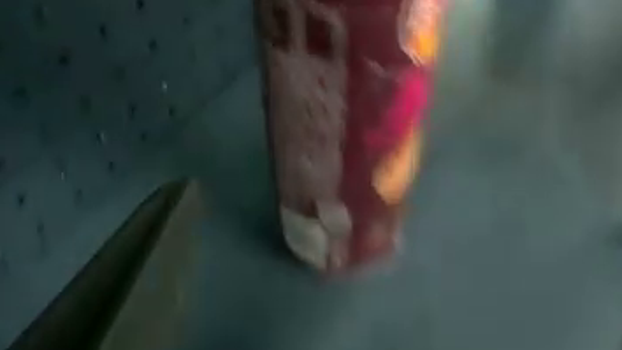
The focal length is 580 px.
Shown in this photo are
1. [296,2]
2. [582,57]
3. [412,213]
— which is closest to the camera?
[296,2]

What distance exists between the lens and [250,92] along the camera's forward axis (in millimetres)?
386

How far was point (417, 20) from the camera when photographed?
7.34 inches

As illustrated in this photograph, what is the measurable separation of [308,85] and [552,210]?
0.175 meters

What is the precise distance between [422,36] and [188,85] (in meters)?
0.196

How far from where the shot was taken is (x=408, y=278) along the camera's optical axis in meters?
0.287

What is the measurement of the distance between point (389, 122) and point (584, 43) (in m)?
0.266

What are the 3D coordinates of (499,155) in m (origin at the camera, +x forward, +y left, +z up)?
(0.339, -0.114, 0.011)

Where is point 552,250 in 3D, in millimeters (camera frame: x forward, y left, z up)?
(291, -127, -40)

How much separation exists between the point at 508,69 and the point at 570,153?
0.085m

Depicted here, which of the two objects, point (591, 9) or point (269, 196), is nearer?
point (269, 196)

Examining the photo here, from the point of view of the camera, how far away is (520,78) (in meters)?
0.386

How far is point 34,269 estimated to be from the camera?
309 mm

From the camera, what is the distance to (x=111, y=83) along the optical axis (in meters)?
0.310

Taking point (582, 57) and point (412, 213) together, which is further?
point (582, 57)

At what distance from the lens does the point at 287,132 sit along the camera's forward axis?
9.21 inches

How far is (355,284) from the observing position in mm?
288

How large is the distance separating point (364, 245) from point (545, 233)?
10.3 centimetres

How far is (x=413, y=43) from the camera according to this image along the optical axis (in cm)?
19.3

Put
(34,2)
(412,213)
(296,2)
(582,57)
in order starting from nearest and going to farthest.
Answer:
(296,2) < (34,2) < (412,213) < (582,57)

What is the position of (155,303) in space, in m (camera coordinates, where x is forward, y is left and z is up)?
(0.101, 0.026, -0.022)

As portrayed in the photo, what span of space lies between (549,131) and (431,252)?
12.3cm
